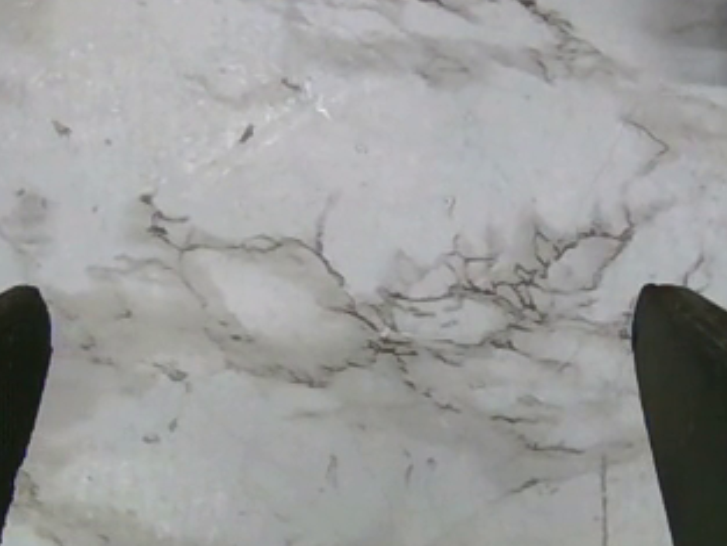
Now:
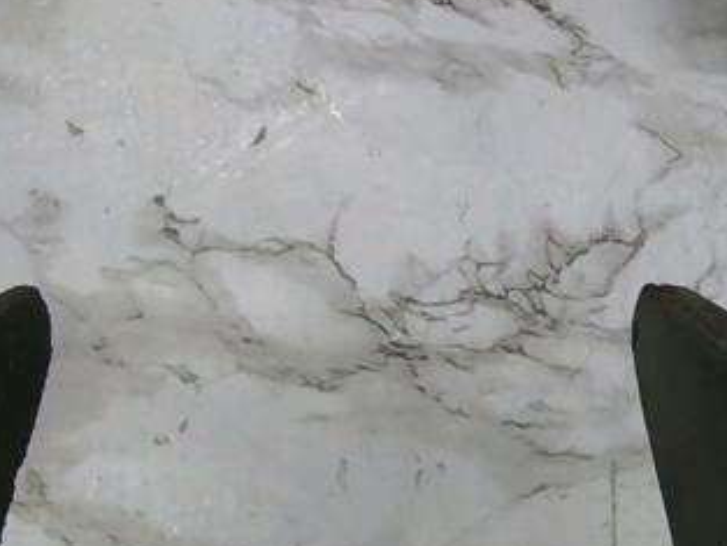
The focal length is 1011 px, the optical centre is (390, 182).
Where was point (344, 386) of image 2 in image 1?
[334, 383]
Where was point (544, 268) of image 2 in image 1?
[532, 262]
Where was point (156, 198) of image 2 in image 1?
[144, 197]
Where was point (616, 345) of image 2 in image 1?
[605, 339]
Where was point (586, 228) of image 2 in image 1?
[574, 223]
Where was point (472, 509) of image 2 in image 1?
[463, 505]
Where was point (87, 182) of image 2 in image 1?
[74, 181]
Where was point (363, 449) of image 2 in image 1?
[353, 445]
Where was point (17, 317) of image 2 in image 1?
on the gripper
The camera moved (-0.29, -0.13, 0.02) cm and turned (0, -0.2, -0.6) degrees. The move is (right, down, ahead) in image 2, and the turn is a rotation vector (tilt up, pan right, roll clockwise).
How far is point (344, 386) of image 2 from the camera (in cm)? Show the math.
In image 1: (334, 383)
Lens distortion: small
Corrected for the turn = (334, 383) rotated by (0, 0.2, 0.6) degrees = (335, 382)
Parallax in x = 335 − 344 = -9 px, too small to triangulate
Estimated depth ≈ 30.2 cm
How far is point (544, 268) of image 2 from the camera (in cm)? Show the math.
In image 1: (532, 262)
Lens distortion: small
Corrected for the turn = (532, 262) rotated by (0, 0.2, 0.6) degrees = (535, 264)
Parallax in x = 535 − 544 = -9 px, too small to triangulate
Estimated depth ≈ 30.6 cm
